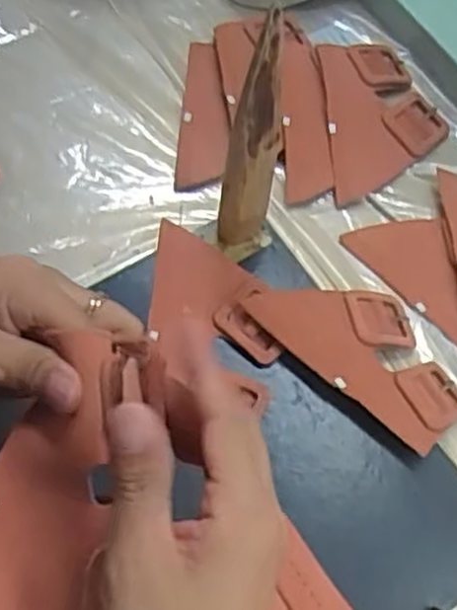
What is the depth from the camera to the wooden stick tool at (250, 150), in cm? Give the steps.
Edge pixels: (276, 6), (236, 262)
True span across the line of sight ≈ 16.3 cm
Span in pixels = √((276 - 236)² + (262 - 6)²) = 259 px
Focal length ≈ 770 px
Distance = focal length × true span / span in pixels = 770 × 16.3 / 259 = 48.5 cm
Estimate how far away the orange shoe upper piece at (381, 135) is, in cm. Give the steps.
Edge pixels: (353, 45), (353, 203)
True span across the line of sight ≈ 13.1 cm
Span in pixels = 203 - 45 = 158 px
Distance = focal length × true span / span in pixels = 770 × 13.1 / 158 = 63.8 cm
